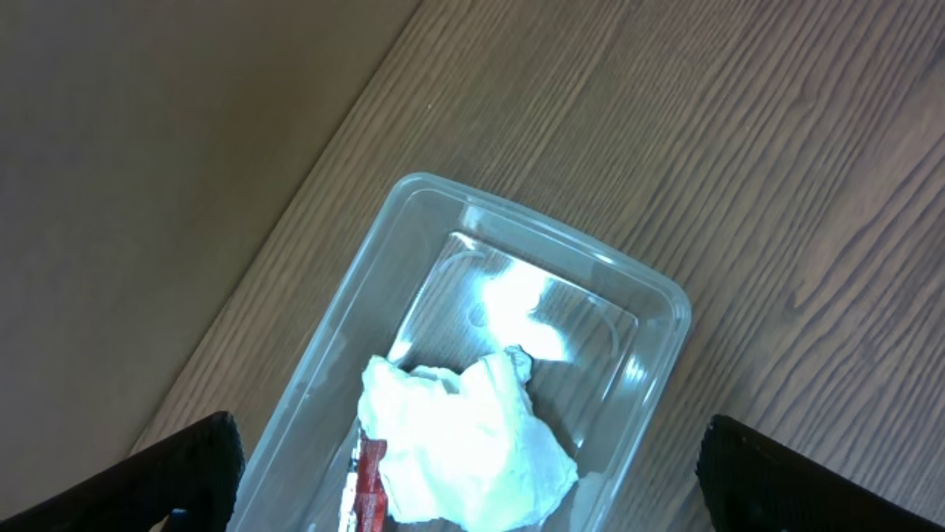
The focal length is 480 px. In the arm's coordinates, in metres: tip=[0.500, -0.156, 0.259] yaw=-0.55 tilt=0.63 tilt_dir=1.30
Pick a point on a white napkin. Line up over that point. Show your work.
White napkin: at (477, 466)
Going straight down, the gripper lands at: (540, 374)
Gap right in the image ≈ -0.039 m
Gap up in the image ≈ -0.058 m
Image right, in the arm's axes = (cos(yaw), sin(yaw)) = (cos(-0.55), sin(-0.55)) = (0.853, -0.523)
Image up, in the arm's axes = (-sin(yaw), cos(yaw)) = (0.523, 0.853)
Move = gap right × image right + gap up × image up = -0.039 × (0.853, -0.523) + (-0.058) × (0.523, 0.853) = (-0.064, -0.029) m
New position = tip + move = (0.500, -0.156) + (-0.064, -0.029) = (0.436, -0.185) m
Distance to move = √((-0.064)² + (-0.029)²) = 0.070 m
Lined up before the move (within 0.02 m)? 0.070 ≥ 0.02, so no
